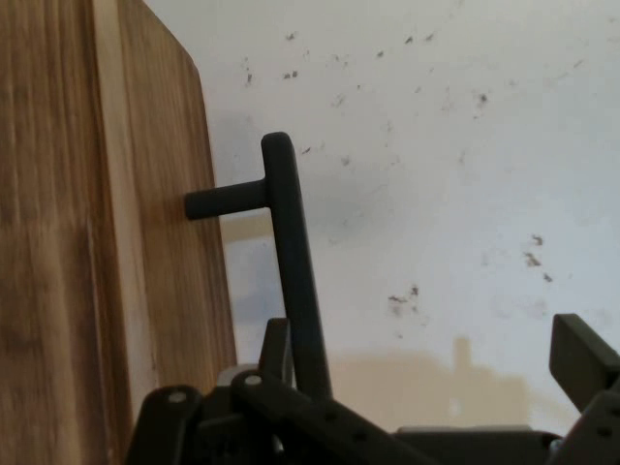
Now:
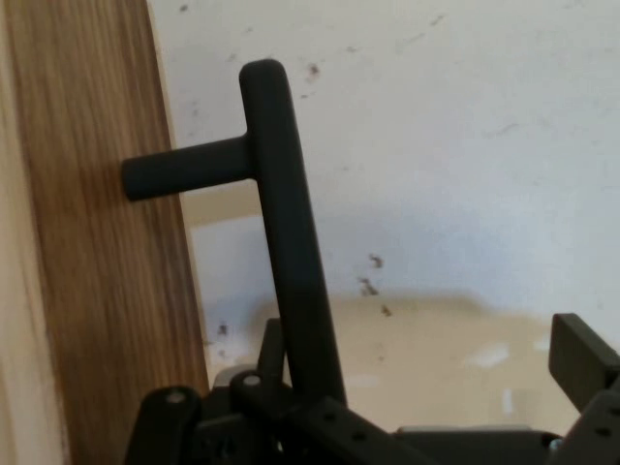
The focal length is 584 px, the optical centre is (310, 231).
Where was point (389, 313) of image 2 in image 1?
[548, 279]
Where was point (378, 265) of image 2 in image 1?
[538, 243]
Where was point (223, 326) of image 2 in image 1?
[414, 288]
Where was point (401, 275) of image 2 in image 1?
[557, 251]
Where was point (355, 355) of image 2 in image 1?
[520, 311]
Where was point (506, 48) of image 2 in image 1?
out of view
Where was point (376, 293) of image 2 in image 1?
[537, 264]
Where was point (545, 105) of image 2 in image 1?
out of view
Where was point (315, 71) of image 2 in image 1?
[486, 98]
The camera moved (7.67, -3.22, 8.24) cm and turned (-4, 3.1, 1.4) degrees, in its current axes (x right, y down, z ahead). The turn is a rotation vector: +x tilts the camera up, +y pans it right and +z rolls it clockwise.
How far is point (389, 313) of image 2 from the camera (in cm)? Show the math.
Same point in image 1: (548, 279)
Lens distortion: small
Corrected for the turn = (548, 279) rotated by (4, -3.1, -1.4) degrees = (512, 232)
Disparity in x = 512 - 389 = 123 px
Pixels from centre = 512 - 310 = 202 px
Depth = (focal length * move right - pixels from centre * move ahead) / disparity = (584 * 7.67 - 202 * 8.24) / 123 = (4479.28 - 1664.48) / 123 = 2814.8 / 123 = 22.9 cm
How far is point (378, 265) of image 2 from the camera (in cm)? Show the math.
Same point in image 1: (538, 243)
Lens distortion: small
Corrected for the turn = (538, 243) rotated by (4, -3.1, -1.4) degrees = (502, 197)
Disparity in x = 502 - 378 = 124 px
Pixels from centre = 502 - 310 = 192 px
Depth = (focal length * move right - pixels from centre * move ahead) / disparity = (584 * 7.67 - 192 * 8.24) / 124 = (4479.28 - 1582.08) / 124 = 2897.2 / 124 = 23.4 cm
